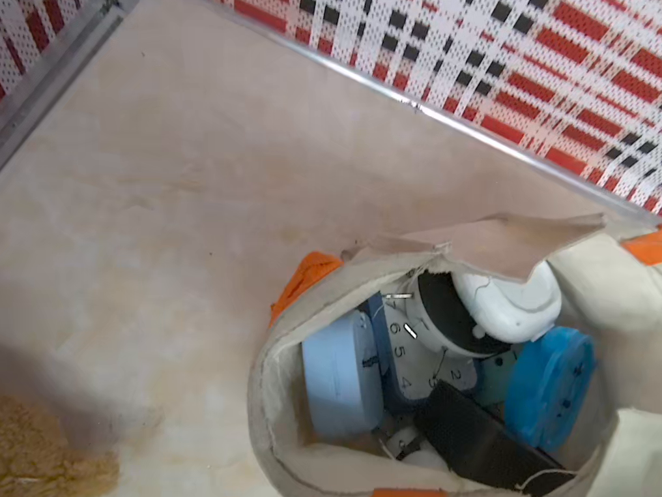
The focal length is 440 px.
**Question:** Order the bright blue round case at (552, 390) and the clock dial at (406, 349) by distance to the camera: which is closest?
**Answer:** The bright blue round case, I think.

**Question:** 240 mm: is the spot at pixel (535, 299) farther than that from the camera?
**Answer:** yes

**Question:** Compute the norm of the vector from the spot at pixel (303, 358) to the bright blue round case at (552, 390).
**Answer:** About 201 mm.

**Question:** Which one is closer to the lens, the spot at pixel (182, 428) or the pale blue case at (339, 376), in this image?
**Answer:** It's the pale blue case at (339, 376).

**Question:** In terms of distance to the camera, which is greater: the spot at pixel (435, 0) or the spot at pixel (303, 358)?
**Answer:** The spot at pixel (435, 0) is more distant.

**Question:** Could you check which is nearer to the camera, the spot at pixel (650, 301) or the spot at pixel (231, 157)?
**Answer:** Closer: the spot at pixel (650, 301)

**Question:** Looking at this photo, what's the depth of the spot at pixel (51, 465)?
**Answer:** Depth: 315 mm.

